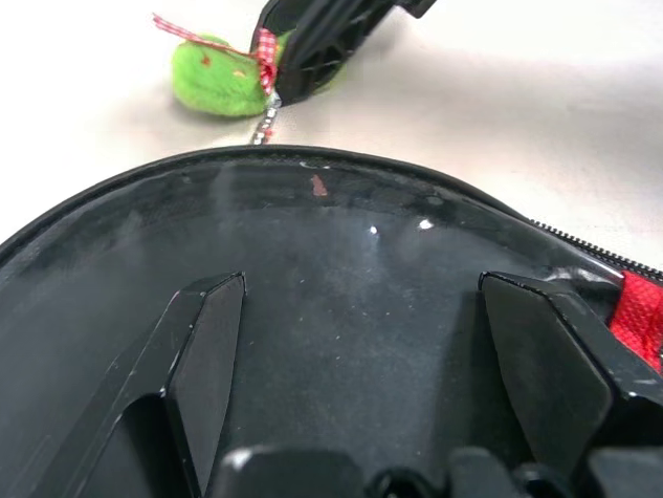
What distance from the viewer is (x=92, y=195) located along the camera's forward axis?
12.2cm

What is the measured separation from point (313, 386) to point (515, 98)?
0.14m

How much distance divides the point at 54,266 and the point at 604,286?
14.7 cm

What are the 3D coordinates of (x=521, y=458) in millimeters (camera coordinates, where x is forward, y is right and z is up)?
(79, 37, -41)

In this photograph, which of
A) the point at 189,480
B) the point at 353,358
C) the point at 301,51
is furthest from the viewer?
the point at 301,51

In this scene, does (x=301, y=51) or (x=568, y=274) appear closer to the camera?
(x=568, y=274)

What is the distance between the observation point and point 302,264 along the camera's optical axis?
0.381 feet

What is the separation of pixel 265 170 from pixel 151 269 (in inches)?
1.78

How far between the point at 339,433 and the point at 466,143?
4.40 inches

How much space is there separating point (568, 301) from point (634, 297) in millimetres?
37

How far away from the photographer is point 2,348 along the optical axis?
10.5 centimetres

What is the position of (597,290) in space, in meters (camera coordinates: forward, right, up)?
(0.100, 0.065, -0.010)

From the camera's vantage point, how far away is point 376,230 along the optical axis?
12.0 centimetres

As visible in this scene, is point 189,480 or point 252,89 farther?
point 252,89

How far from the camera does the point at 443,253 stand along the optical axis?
114 mm

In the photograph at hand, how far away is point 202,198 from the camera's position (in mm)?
128

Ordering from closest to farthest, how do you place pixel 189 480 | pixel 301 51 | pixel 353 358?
1. pixel 189 480
2. pixel 353 358
3. pixel 301 51

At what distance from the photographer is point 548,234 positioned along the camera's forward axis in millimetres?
112

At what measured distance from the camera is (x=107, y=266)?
0.387 ft

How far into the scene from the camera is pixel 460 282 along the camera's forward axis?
0.356ft

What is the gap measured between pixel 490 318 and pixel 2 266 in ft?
0.43

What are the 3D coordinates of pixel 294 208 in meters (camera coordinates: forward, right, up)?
(0.126, -0.011, 0.012)

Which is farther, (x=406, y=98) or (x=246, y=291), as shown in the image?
(x=406, y=98)
